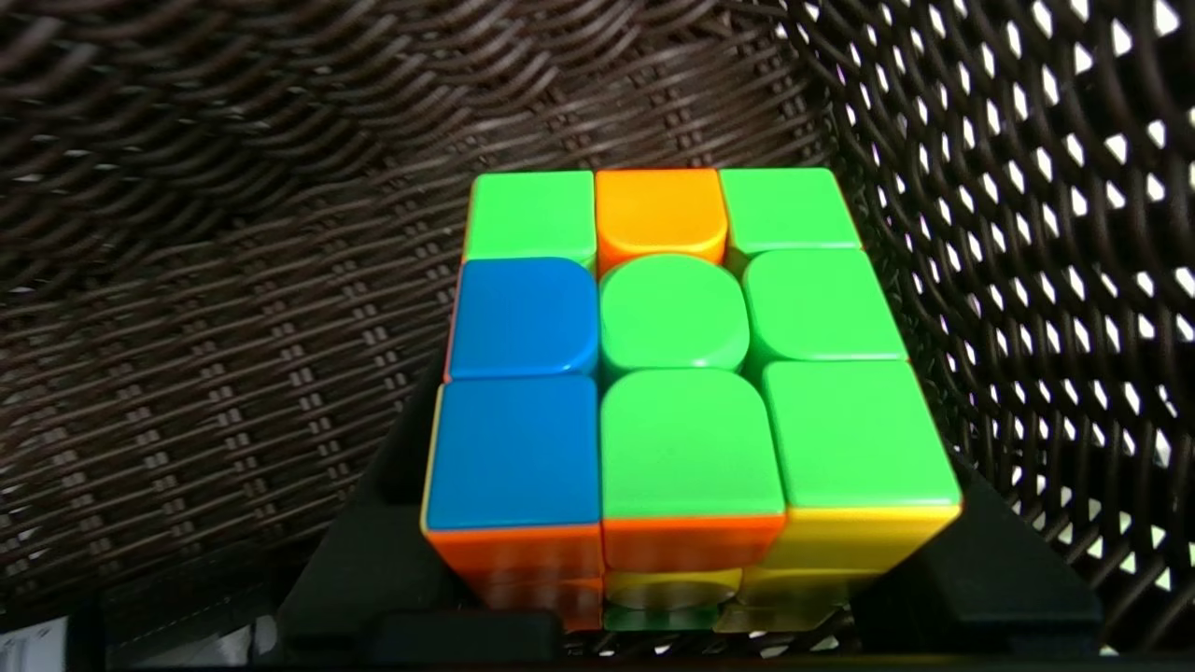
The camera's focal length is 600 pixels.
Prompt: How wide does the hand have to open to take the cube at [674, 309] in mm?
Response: 18

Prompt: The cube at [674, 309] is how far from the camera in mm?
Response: 77

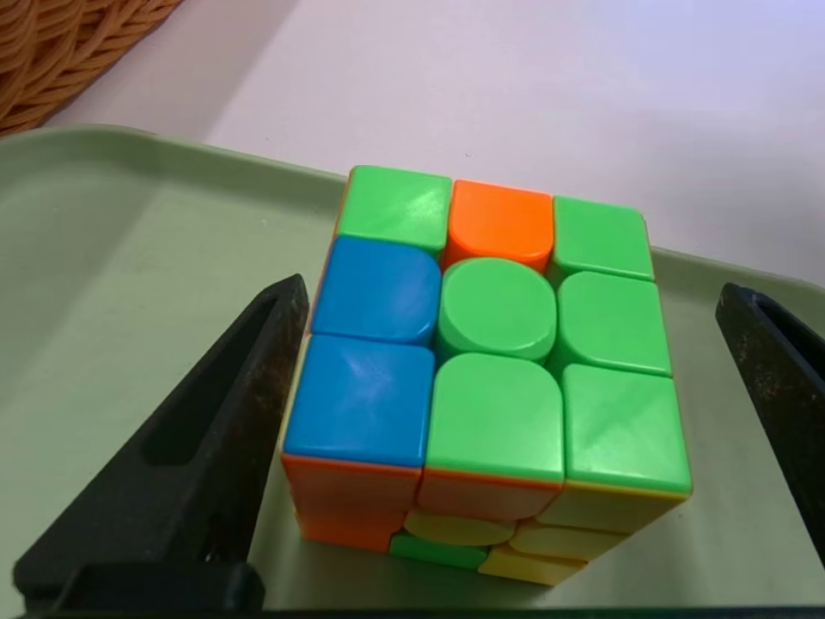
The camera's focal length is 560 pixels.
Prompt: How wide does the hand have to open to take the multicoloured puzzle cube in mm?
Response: 55

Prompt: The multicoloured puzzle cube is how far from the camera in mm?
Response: 74

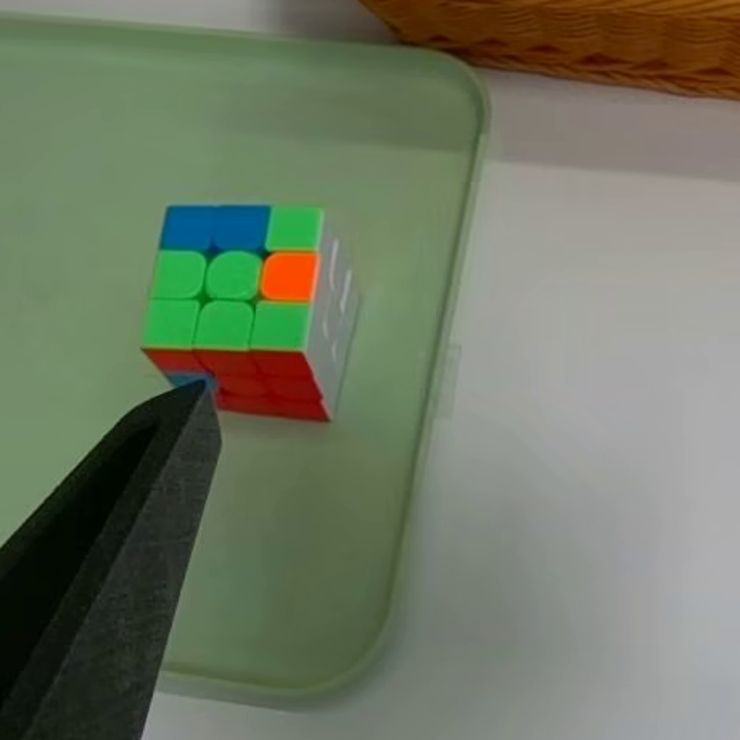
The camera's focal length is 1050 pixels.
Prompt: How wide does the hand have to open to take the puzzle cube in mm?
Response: 72

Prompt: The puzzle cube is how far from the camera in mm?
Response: 345

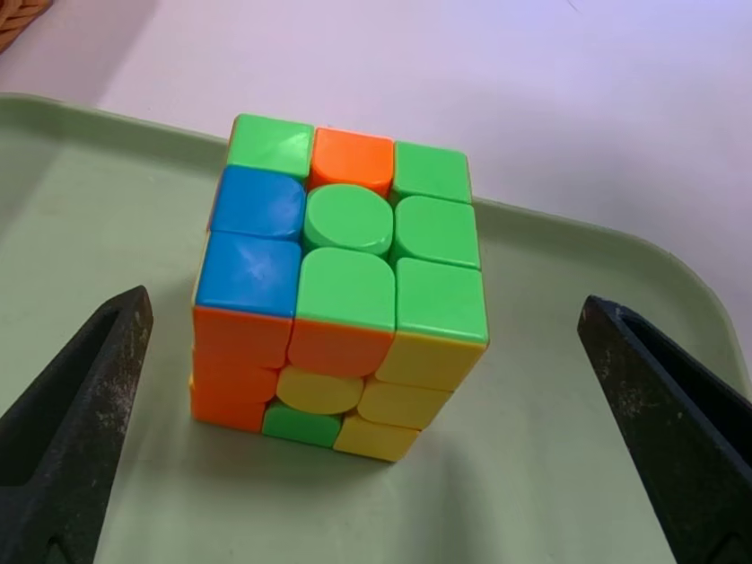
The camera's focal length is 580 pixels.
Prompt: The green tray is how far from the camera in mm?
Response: 181

